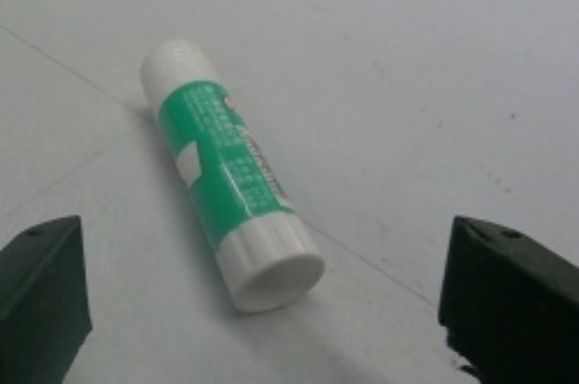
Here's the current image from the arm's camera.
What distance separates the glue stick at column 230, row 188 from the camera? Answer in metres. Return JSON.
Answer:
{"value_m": 0.135}
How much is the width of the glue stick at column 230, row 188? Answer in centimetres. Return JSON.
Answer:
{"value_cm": 2.2}
